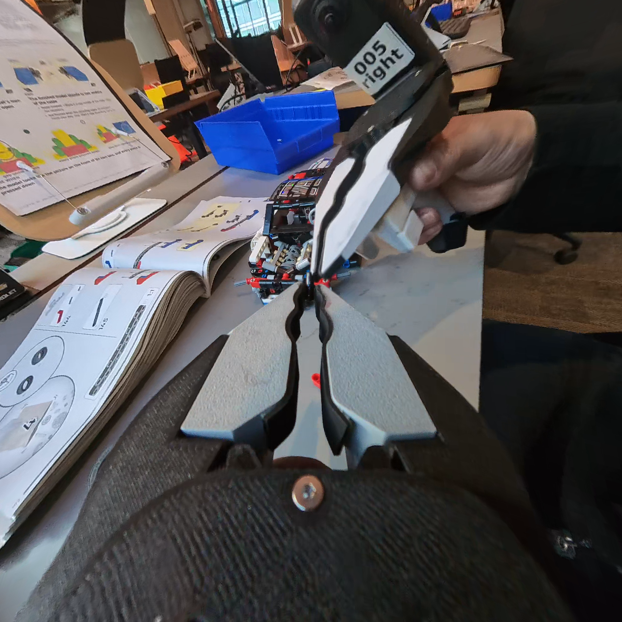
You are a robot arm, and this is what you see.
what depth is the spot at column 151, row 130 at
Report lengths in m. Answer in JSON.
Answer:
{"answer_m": 0.535}
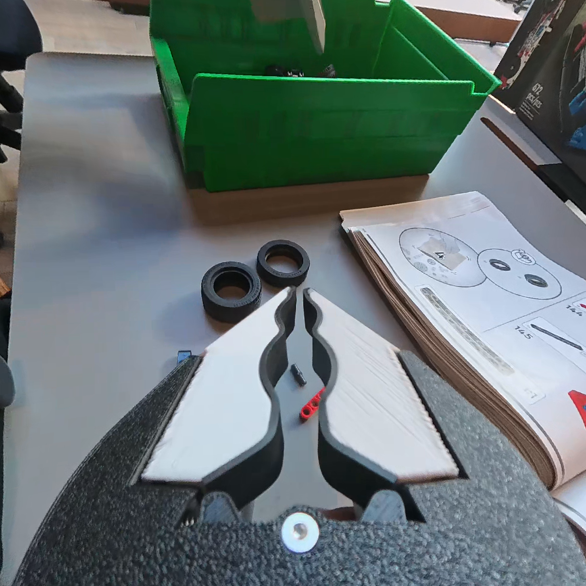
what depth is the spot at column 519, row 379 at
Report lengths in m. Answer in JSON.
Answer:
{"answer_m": 0.200}
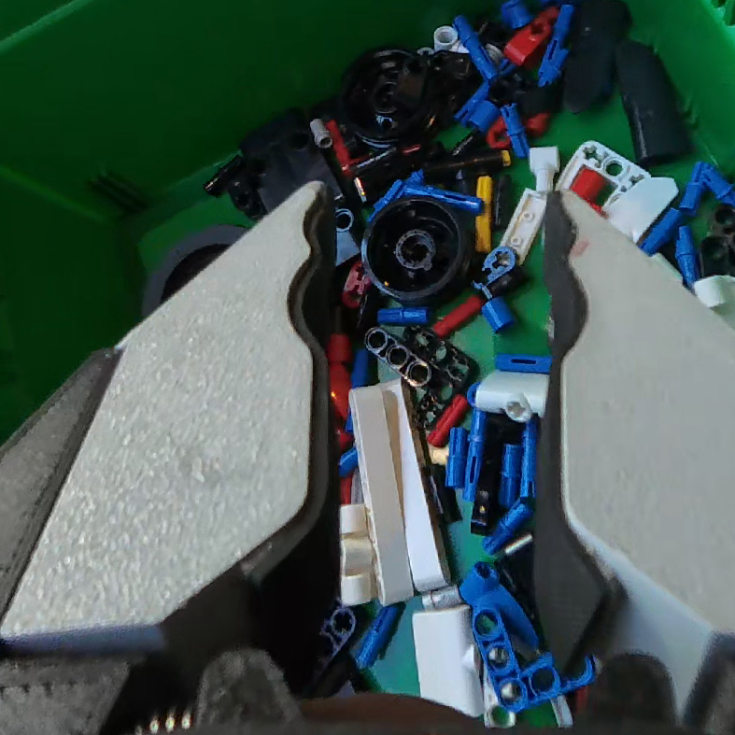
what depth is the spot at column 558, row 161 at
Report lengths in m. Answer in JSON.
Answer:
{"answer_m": 0.210}
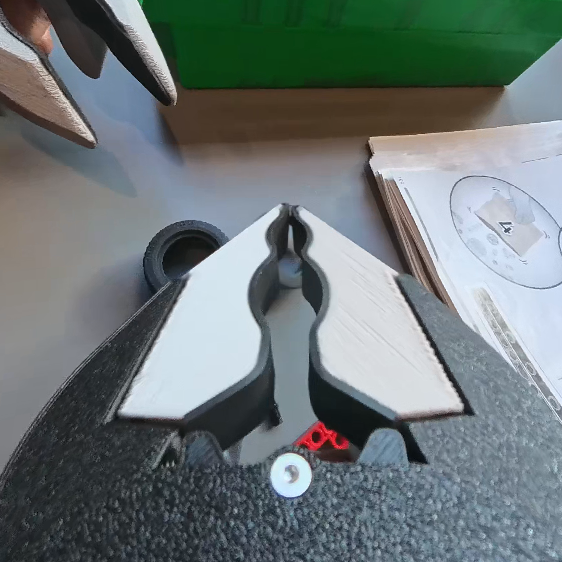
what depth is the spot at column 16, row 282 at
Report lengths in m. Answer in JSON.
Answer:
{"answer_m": 0.177}
